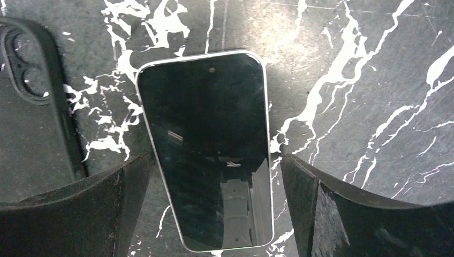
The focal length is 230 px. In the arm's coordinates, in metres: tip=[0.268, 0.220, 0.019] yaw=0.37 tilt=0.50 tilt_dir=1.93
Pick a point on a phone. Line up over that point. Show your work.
Phone: pixel (202, 91)
Where the gripper would land: (215, 158)
Offset right in the picture ≈ -0.006 m
Offset up in the picture ≈ 0.044 m
Picture right, in the arm's axes = (cos(yaw), sin(yaw)) = (cos(0.37), sin(0.37)) = (0.932, 0.362)
Picture up, in the arm's axes = (-sin(yaw), cos(yaw)) = (-0.362, 0.932)
Move = offset right · picture right + offset up · picture up = -0.006 · (0.932, 0.362) + 0.044 · (-0.362, 0.932) = (-0.022, 0.039) m
New position = tip + move = (0.268, 0.220) + (-0.022, 0.039) = (0.246, 0.259) m
Distance to move = √((-0.022)² + 0.039²) = 0.045 m
Lined up before moving (within 0.02 m)? 0.045 ≥ 0.02, so no
